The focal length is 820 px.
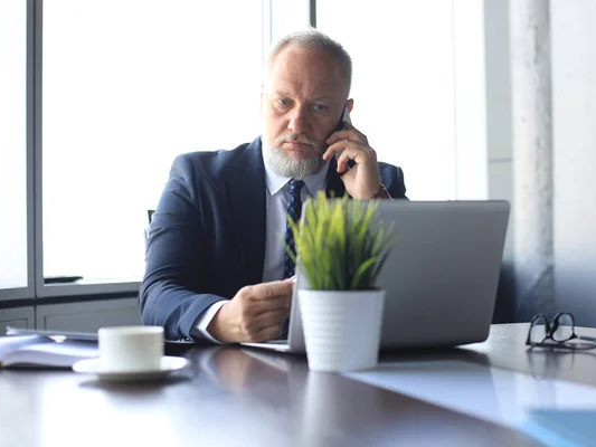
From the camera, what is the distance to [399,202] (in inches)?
56.2

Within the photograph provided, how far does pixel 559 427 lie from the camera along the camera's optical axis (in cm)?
86

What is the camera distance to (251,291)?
1602mm

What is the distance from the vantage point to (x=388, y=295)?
1470 mm

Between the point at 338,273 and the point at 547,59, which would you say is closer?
the point at 338,273

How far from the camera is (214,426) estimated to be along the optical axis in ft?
3.04

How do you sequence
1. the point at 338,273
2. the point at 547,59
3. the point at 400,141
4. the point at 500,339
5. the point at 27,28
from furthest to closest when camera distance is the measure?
the point at 400,141 > the point at 547,59 > the point at 27,28 > the point at 500,339 > the point at 338,273

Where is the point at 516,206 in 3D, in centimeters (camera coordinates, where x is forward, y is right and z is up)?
(405, 107, 9)

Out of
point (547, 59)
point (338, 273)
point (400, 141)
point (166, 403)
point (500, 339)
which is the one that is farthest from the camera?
point (400, 141)

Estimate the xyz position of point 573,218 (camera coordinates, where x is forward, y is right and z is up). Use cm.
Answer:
(384, 129, 2)

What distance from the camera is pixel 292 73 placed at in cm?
238

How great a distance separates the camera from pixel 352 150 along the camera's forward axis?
92.5 inches

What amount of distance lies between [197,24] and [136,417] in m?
3.42

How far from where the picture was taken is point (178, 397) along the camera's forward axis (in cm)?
112

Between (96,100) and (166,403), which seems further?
(96,100)

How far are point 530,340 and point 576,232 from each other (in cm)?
230

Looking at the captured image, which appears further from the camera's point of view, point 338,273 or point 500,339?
point 500,339

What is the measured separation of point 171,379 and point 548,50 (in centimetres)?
319

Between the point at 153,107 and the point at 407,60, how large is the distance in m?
1.54

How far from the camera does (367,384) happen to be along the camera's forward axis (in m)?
1.19

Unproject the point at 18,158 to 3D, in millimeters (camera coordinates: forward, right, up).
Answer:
(3262, -1100, 257)

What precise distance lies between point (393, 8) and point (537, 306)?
1871 millimetres

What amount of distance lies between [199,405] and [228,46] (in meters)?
3.52
